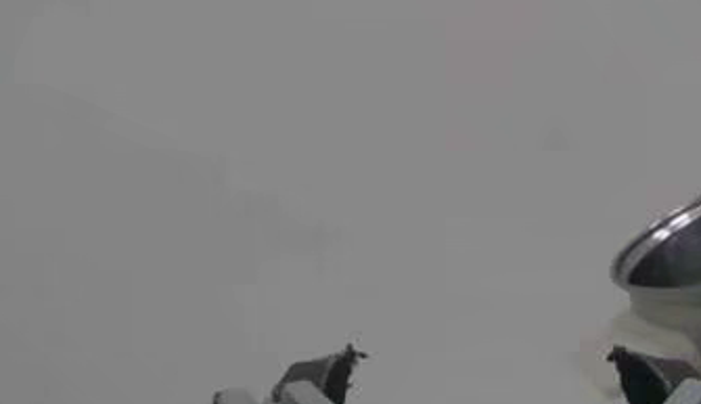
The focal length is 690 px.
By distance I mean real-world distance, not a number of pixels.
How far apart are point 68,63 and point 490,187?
0.35m

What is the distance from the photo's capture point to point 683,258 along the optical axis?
0.42 m

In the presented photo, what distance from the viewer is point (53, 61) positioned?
57.7 cm

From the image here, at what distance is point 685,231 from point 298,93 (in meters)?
0.32

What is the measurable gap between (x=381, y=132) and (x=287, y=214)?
10.3 centimetres

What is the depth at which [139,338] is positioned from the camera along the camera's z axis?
0.60 m

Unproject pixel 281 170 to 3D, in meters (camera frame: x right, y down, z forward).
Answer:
(-0.054, -0.025, 0.579)

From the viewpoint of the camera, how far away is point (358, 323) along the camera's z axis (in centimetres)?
59.3

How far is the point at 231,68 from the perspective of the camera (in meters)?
0.57

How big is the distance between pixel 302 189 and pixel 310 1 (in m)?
0.15

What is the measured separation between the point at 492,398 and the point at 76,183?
0.39 meters

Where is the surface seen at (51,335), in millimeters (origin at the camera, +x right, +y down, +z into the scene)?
(-241, 110, 600)

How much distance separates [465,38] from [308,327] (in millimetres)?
276

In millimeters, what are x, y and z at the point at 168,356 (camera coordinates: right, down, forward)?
(-149, 130, 601)

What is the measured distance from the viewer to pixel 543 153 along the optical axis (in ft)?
1.89

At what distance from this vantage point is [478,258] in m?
0.59

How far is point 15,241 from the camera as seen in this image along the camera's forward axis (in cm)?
59.4

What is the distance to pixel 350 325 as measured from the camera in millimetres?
594
